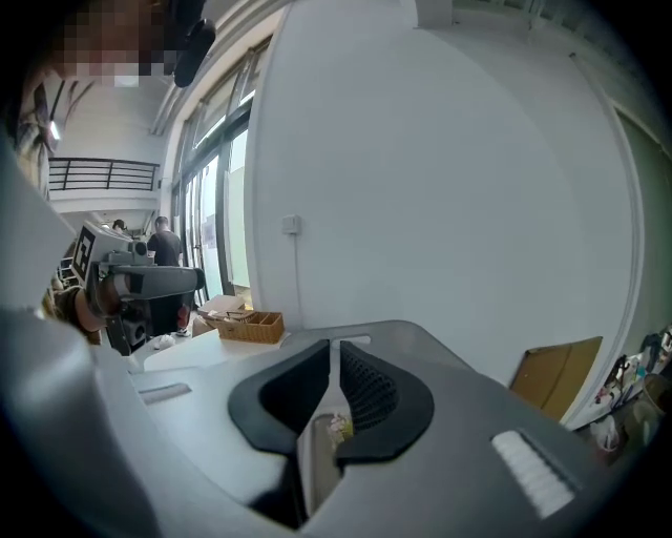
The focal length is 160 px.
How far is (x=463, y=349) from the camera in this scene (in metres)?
0.486

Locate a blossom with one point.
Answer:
(338, 427)

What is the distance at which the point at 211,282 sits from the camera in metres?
1.889

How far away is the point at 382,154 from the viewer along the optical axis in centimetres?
53.0

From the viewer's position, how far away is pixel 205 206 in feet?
5.784

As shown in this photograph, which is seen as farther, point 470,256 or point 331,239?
point 331,239

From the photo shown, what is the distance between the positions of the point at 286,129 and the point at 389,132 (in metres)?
0.554

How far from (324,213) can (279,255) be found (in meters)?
0.330

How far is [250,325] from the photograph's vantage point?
0.584 m

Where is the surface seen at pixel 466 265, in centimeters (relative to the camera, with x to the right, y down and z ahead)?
(44.4, 0.6, 46.3)

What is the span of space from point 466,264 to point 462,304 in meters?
0.145

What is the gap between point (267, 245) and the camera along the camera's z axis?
826 mm

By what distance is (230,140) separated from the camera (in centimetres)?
140.6

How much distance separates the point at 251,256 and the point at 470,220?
105.7 cm

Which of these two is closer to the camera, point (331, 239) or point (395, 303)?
point (395, 303)

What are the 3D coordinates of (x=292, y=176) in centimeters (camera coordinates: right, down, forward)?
(-22.3, -42.9, 70.7)

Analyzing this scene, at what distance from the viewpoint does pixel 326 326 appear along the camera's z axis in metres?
0.736

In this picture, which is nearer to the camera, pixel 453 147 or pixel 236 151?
pixel 453 147
